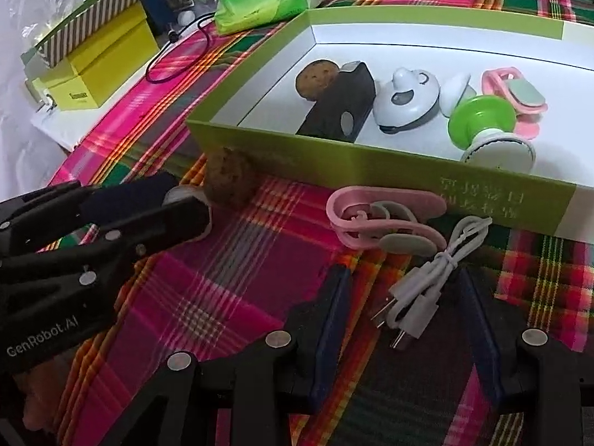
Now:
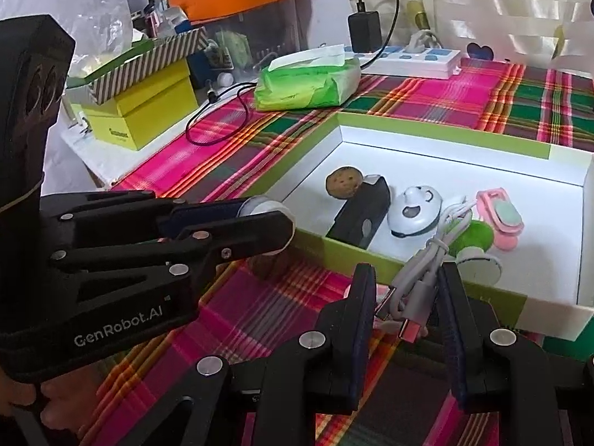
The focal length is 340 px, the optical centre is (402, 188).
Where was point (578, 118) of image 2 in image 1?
[579, 9]
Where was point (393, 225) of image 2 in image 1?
[381, 119]
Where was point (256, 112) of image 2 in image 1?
[219, 37]
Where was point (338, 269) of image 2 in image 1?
[316, 177]
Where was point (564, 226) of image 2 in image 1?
[590, 109]
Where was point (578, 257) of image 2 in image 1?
out of view
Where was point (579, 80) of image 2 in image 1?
out of view
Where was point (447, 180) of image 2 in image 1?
[443, 66]
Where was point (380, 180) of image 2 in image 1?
[360, 66]
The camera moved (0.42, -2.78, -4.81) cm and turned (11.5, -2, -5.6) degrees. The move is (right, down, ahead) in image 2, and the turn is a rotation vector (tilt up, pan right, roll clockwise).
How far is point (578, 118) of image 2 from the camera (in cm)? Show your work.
Same point in image 1: (579, 9)
Lens distortion: too large to triangulate
Depth ≈ 36.2 cm
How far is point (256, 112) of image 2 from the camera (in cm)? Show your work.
Same point in image 1: (219, 37)
Lens distortion: too large to triangulate
Depth ≈ 43.6 cm
